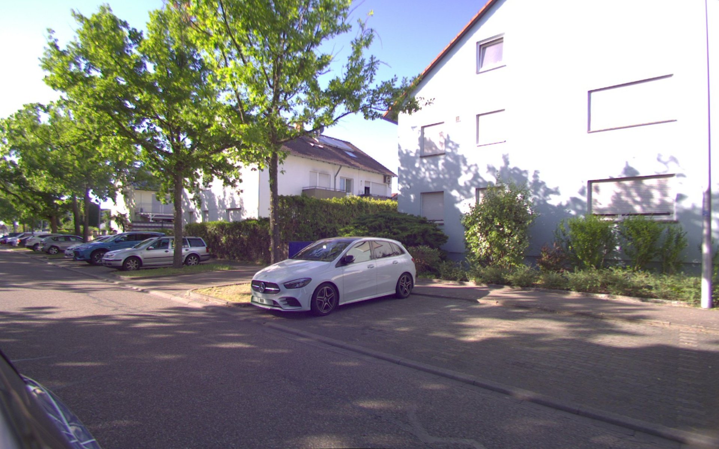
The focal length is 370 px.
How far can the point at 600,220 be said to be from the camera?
1117 centimetres

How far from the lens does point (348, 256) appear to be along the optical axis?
9.37 m

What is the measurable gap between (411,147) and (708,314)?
11.0m

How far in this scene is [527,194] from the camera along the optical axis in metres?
12.7

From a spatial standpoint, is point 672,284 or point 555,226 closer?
point 672,284

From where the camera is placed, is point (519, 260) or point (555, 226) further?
point (555, 226)

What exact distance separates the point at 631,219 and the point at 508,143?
4474mm

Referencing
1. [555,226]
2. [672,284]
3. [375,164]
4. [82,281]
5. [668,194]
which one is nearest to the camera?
[672,284]

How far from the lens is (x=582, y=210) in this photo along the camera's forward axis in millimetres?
11662

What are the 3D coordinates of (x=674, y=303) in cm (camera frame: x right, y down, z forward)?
(676, 164, 786)

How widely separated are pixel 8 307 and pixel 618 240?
15.5 meters

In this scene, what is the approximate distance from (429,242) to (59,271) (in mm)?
16829

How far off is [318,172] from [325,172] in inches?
28.0

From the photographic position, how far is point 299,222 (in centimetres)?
1810

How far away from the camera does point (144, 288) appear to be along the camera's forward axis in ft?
37.1

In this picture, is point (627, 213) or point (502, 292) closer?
point (502, 292)

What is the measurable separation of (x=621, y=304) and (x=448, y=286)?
4.19 meters

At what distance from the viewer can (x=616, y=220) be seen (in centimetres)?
1061

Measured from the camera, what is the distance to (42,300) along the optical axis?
28.9ft

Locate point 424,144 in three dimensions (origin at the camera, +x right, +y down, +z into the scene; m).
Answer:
(2.94, -3.19, 15.55)

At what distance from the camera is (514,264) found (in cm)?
1097

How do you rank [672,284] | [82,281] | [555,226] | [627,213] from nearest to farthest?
[672,284]
[627,213]
[555,226]
[82,281]

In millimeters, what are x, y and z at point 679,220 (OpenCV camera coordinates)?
(8782, -65, 10089)
